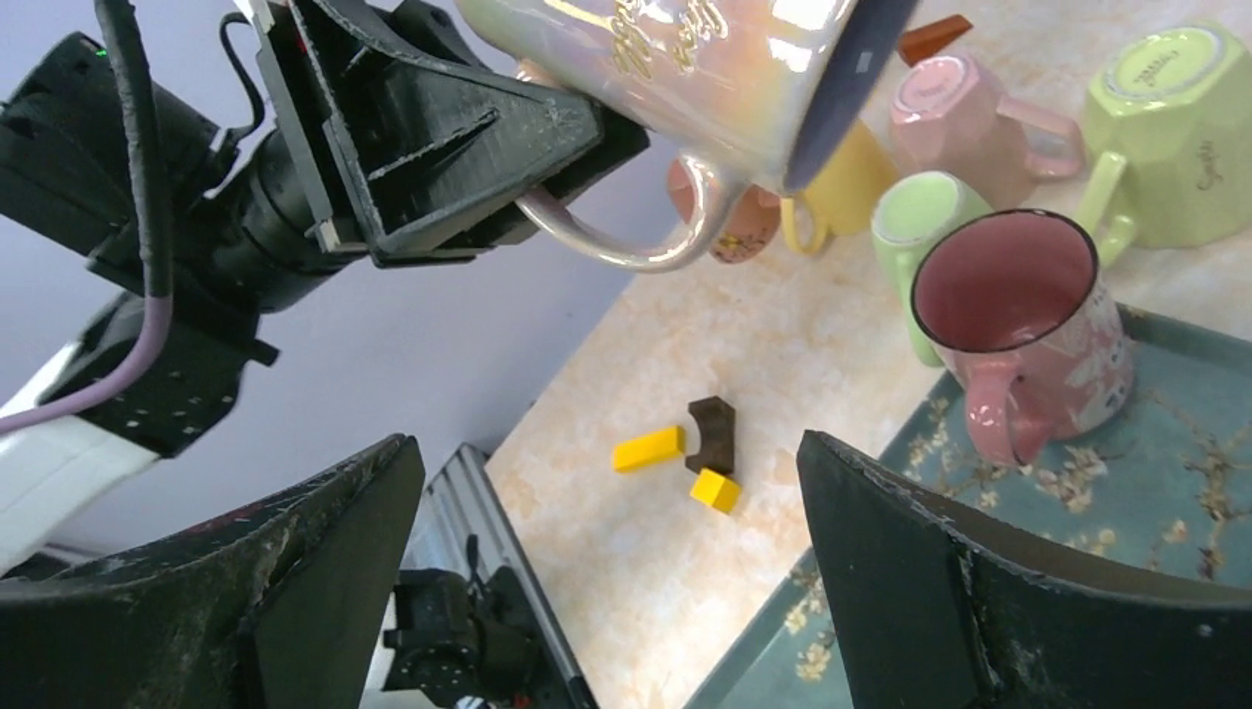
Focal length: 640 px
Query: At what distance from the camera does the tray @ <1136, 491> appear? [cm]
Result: Around 34.1 centimetres.
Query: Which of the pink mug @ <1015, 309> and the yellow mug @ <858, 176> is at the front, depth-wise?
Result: The pink mug is the nearer one.
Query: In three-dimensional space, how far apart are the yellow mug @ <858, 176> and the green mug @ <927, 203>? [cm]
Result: Somewhere around 12.9 centimetres.
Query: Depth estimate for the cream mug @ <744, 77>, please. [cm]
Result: Depth: 14.4 centimetres.
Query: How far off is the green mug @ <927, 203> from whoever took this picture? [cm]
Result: Estimated at 40.0 centimetres.
